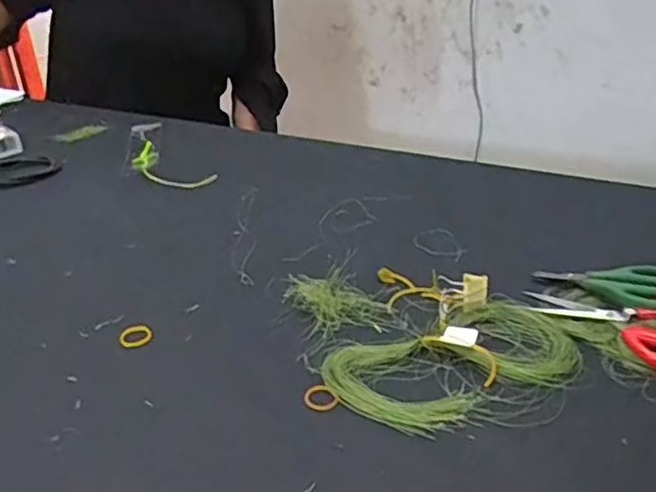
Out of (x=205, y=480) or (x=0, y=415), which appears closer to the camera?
(x=205, y=480)

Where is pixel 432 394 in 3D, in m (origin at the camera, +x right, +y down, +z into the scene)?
(0.061, 0.087, 0.381)

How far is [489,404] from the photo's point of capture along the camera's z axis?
371mm

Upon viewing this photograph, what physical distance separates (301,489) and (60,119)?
29.03 inches

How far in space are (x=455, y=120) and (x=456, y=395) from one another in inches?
42.74

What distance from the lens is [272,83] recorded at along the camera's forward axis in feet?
4.06

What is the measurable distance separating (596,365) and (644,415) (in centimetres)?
4.2

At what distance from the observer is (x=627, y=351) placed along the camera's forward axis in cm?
39.6

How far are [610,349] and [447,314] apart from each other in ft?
0.34

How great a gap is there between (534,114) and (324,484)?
3.590 ft

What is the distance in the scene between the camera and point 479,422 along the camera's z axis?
0.36 m

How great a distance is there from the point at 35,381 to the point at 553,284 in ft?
1.18

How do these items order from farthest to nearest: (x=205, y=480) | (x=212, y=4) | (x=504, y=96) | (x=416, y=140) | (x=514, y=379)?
(x=416, y=140)
(x=504, y=96)
(x=212, y=4)
(x=514, y=379)
(x=205, y=480)

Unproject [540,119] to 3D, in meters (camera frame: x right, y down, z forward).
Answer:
(0.419, -0.250, 1.279)

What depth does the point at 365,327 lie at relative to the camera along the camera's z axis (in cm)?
44.4

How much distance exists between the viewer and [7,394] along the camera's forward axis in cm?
40.5

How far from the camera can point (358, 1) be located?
1403 millimetres

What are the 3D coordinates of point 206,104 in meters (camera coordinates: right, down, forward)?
(-0.237, -0.275, 1.259)

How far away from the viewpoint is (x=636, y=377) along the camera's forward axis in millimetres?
378

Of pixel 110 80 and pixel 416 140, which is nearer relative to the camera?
pixel 110 80

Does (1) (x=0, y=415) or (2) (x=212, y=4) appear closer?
(1) (x=0, y=415)

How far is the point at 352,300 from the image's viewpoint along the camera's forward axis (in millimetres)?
461

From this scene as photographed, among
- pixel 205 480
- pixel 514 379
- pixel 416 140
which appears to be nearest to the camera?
pixel 205 480
